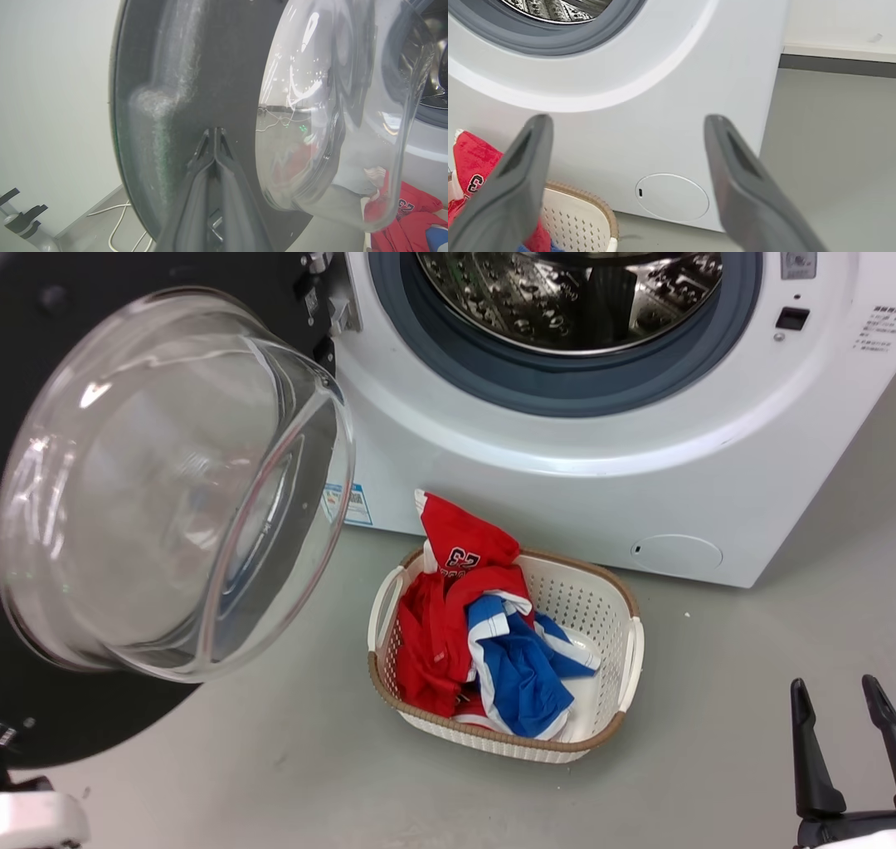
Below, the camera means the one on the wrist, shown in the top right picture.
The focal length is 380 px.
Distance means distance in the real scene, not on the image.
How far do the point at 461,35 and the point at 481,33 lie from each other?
0.034 metres

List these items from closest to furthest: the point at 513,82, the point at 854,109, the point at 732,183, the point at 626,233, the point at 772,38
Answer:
the point at 732,183 < the point at 772,38 < the point at 513,82 < the point at 626,233 < the point at 854,109

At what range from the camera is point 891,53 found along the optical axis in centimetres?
101.3

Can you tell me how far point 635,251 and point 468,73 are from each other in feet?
1.266

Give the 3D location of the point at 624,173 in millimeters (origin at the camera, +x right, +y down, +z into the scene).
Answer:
(-73, 72, 588)

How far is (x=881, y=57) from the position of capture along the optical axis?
102.0 centimetres

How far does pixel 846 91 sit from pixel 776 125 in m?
0.245

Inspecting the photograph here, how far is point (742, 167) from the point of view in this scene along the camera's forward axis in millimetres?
93

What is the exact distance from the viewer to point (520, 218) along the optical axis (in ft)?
0.272

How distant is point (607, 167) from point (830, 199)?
16.42 inches

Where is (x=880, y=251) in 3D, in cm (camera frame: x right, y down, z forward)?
(32.6, 19.8, 65.9)

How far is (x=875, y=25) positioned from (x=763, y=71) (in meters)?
0.697

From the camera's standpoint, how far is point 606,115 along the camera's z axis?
521 millimetres

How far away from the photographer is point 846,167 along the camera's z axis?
2.639 feet

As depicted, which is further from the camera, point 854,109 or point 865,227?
point 854,109

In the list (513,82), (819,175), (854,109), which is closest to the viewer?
(513,82)

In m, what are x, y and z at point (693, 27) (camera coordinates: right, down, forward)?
(0.023, -0.111, 0.434)

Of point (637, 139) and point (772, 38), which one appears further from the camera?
point (637, 139)

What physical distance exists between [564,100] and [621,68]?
0.344 ft

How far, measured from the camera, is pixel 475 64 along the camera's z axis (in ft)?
1.738

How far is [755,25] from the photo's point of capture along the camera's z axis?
407 mm

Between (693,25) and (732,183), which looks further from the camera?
(693,25)

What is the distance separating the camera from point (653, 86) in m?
0.476
